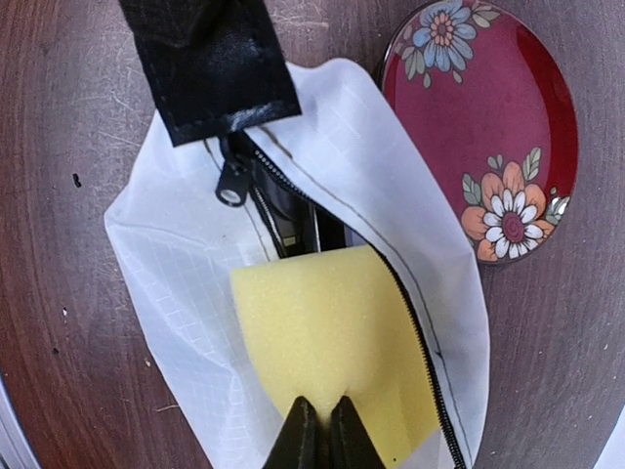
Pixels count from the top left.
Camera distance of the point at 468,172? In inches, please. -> approx. 6.7 in
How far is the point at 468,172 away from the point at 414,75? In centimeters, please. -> approx. 6.1 cm
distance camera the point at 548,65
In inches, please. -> approx. 6.5 in
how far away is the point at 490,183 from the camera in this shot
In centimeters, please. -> approx. 17.5 cm
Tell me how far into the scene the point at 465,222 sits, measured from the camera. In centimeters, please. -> approx. 17.1 cm
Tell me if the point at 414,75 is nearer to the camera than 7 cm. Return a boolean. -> false
